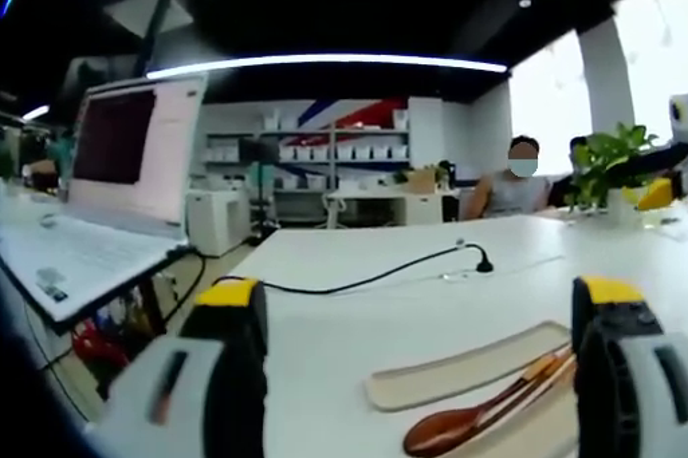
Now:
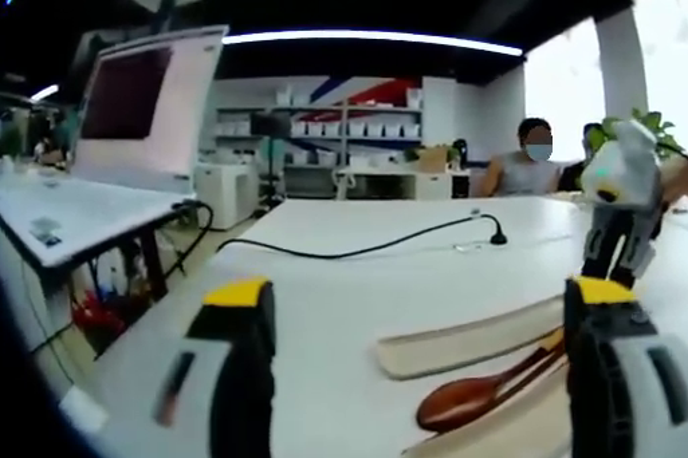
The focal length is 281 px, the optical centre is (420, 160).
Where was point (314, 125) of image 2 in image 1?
[302, 149]
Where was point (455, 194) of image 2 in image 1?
[445, 216]
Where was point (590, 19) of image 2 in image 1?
[573, 31]
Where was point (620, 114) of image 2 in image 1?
[606, 128]
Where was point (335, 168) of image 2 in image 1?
[325, 192]
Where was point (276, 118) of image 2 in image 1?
[265, 144]
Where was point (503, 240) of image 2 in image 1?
[489, 268]
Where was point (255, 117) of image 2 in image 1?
[243, 143]
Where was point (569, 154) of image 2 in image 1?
[557, 168]
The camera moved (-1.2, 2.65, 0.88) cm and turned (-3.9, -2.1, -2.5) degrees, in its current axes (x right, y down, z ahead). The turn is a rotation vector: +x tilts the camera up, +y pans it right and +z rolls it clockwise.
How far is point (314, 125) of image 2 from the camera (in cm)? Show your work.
Match in image 1: (302, 149)
Lens distortion: too large to triangulate
Depth: about 480.9 cm
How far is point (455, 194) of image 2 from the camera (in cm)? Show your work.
Match in image 1: (445, 216)
Lens distortion: small
With the camera's turn undone = (445, 216) rotated by (3.9, 2.1, 2.5) degrees = (453, 198)
Shift in y = 198 - 194 = 4 px, too small to triangulate
Depth: about 310.6 cm
